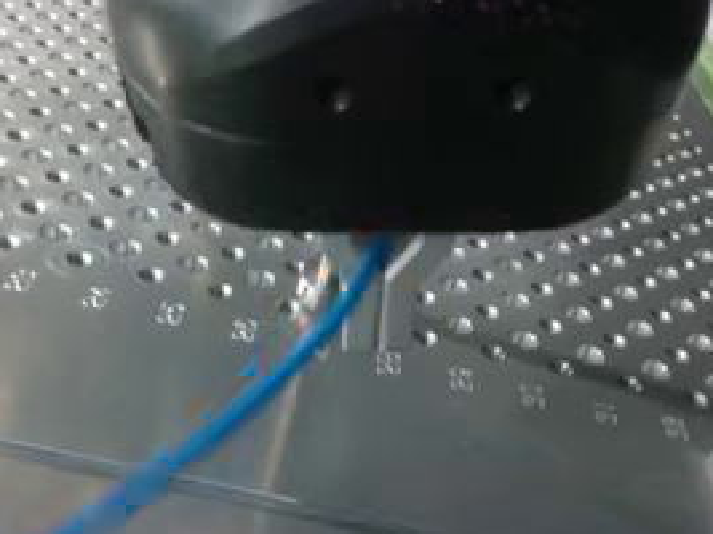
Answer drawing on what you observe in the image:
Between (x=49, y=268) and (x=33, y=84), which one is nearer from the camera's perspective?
(x=49, y=268)

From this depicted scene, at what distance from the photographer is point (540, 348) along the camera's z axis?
24.0 centimetres

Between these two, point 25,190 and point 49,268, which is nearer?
point 49,268

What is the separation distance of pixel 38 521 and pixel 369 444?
0.07 m

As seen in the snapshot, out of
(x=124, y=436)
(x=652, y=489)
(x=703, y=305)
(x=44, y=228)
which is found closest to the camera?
(x=124, y=436)

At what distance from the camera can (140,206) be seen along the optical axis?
25.2 cm

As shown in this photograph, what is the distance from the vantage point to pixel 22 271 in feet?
0.70

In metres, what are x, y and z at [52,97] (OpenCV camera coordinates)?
(-0.112, -0.063, 0.298)

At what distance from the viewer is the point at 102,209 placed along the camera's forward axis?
0.24 meters

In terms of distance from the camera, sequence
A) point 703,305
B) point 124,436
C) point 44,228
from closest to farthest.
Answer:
point 124,436, point 44,228, point 703,305

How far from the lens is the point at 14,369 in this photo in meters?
0.18

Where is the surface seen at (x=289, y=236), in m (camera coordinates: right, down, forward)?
(-0.021, -0.010, 0.258)

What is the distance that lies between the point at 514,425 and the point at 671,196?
188 millimetres

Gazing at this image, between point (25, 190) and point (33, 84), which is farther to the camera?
point (33, 84)

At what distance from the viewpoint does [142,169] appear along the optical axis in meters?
0.27

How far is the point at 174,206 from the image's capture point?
0.853 feet

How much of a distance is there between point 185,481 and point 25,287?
75mm

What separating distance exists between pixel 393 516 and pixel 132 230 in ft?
0.39

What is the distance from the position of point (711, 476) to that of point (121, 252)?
17.0cm

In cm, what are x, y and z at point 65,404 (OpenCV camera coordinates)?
(-6.5, 3.1, 17.8)

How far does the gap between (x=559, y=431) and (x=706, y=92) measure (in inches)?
13.94

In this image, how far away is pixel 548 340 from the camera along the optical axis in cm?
24.4

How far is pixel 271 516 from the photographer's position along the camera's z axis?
0.17 meters
